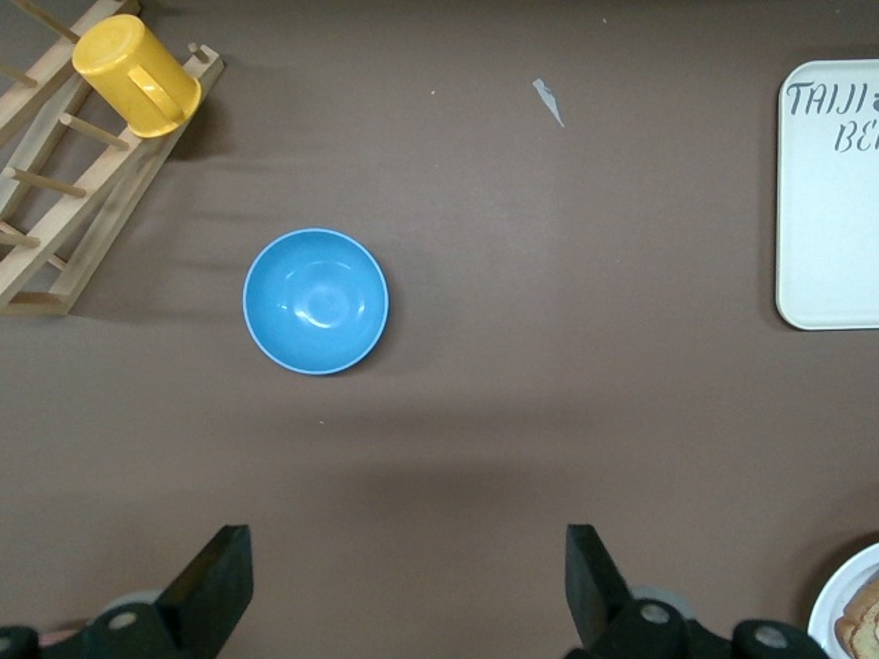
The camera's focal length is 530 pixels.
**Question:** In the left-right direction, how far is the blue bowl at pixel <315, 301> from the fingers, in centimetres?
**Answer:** Left by 11.9cm.

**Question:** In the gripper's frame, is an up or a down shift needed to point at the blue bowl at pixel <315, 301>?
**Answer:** Up.

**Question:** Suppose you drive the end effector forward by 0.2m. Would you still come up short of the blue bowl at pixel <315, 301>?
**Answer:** Yep.

